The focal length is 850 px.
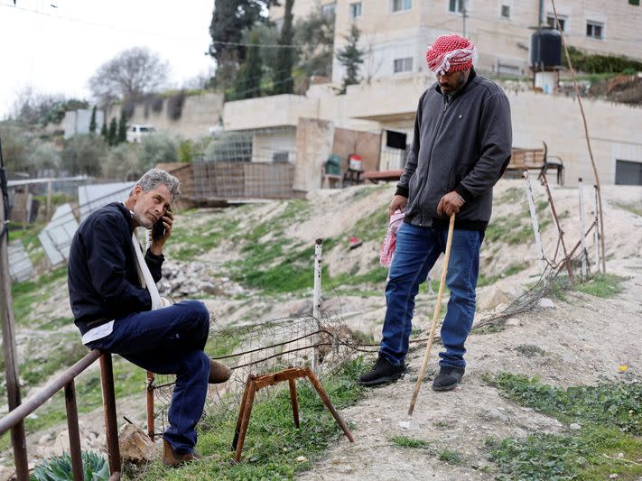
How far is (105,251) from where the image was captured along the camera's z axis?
4234 millimetres

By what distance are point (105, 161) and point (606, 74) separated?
91.5 feet

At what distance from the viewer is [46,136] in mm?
64859

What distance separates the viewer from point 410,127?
32294 mm

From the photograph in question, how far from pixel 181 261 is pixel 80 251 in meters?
16.8

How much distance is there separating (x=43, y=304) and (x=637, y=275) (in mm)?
15183

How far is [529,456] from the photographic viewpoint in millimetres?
4391

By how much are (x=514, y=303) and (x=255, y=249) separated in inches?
540

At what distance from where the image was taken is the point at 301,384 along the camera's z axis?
221 inches

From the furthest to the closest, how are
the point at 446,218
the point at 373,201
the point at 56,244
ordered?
the point at 56,244 > the point at 373,201 > the point at 446,218

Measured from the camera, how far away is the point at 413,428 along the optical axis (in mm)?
4775

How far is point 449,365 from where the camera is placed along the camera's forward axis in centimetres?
544

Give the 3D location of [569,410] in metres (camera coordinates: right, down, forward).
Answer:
(1.55, 1.06, 5.28)

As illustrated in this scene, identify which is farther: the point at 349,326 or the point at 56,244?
the point at 56,244

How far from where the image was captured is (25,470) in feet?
12.3

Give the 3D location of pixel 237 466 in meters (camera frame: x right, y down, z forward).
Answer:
(-0.44, 1.19, 4.46)

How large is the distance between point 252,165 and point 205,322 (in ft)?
85.7

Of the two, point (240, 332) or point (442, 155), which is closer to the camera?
point (442, 155)

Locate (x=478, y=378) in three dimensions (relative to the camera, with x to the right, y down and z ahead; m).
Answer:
(1.05, 0.93, 5.67)

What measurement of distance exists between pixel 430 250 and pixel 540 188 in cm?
1305

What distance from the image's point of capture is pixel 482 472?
425cm

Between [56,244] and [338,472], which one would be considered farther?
[56,244]

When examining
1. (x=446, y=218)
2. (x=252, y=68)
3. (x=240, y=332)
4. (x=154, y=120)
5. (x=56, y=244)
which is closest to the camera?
(x=446, y=218)
